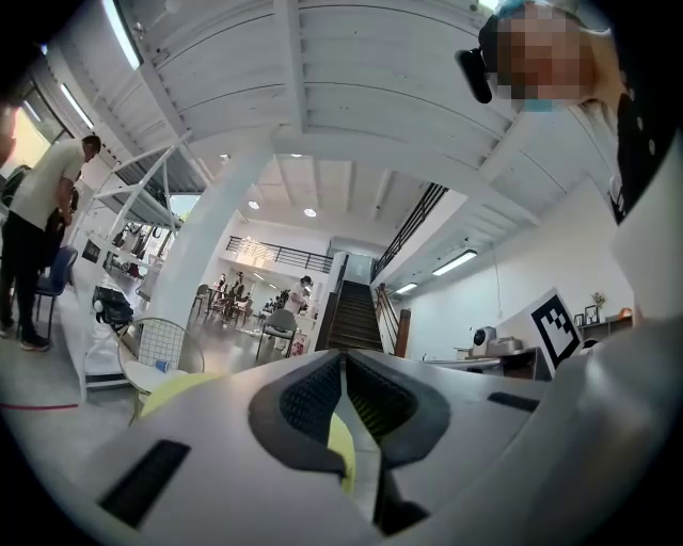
Identify the one closer to the camera: pixel column 442, row 263 or pixel column 458, row 239. Answer in a sentence.
Answer: Depth-wise, of pixel column 442, row 263 and pixel column 458, row 239, the nearer is pixel column 458, row 239.
Of pixel column 316, row 340 and pixel column 369, row 153, which has the smaller depth? Answer in a sentence.
Answer: From the camera's viewpoint, the closer of pixel column 316, row 340 and pixel column 369, row 153 is pixel column 369, row 153.
If I'm looking through this camera, how far away is pixel column 456, row 324? Answer in a sentence.
Answer: Pixel column 456, row 324 is at a depth of 2.75 meters.
From where this photo was taken, how far away is pixel column 427, row 140? Answer in a sentence.
Answer: Seen from the camera, pixel column 427, row 140 lies at a depth of 1.21 meters.
Please verify whether the lens is less than 0.91 meters from pixel column 283, row 333. Yes or no?
Answer: no
